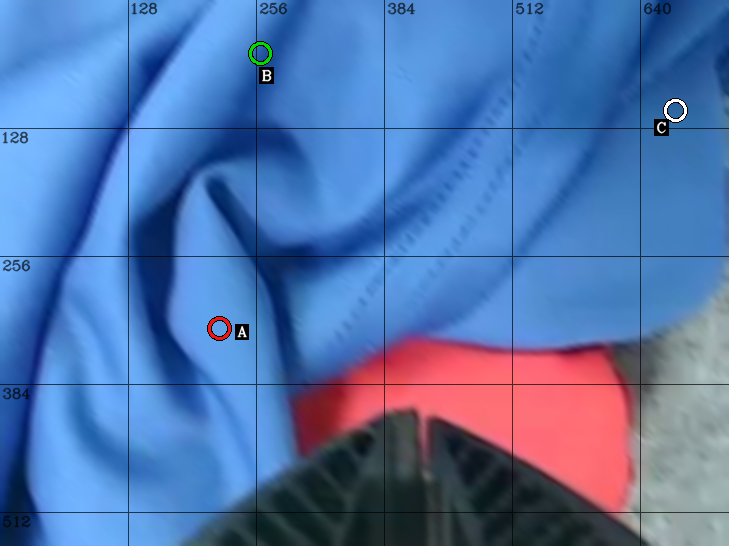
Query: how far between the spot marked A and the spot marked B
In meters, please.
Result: ~0.045m
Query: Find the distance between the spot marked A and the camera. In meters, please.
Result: ~0.180m
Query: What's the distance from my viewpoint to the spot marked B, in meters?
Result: ~0.174m
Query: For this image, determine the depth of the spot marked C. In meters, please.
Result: ~0.190m
